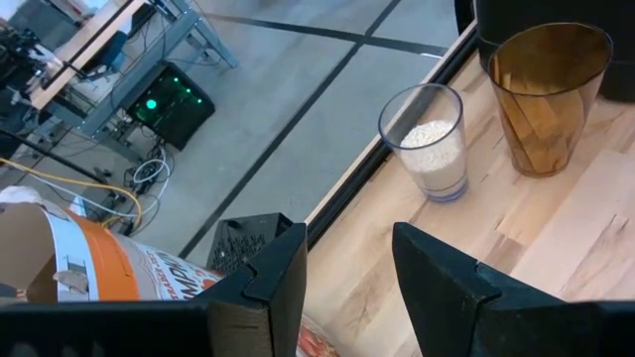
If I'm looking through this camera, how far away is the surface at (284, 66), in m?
2.50

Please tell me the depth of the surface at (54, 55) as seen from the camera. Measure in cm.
252

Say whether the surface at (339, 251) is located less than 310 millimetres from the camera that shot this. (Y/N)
N

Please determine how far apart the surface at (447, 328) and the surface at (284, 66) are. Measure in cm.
262

